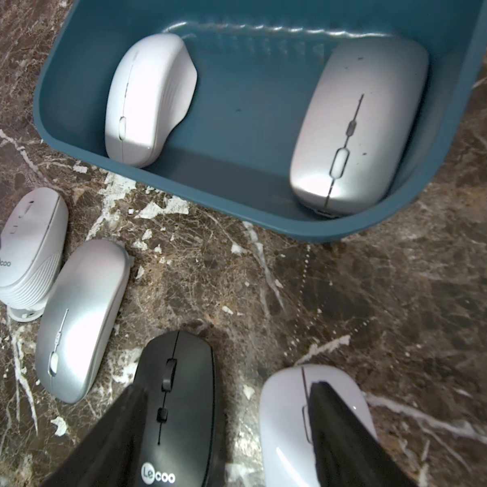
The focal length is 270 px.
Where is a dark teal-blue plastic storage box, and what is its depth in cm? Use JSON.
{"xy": [259, 46], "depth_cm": 21.4}
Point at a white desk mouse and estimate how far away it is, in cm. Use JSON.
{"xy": [86, 295], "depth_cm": 19.3}
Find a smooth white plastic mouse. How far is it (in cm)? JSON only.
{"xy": [24, 266], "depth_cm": 21.5}
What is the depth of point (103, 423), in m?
0.07
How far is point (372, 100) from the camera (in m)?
0.15
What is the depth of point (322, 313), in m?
0.16
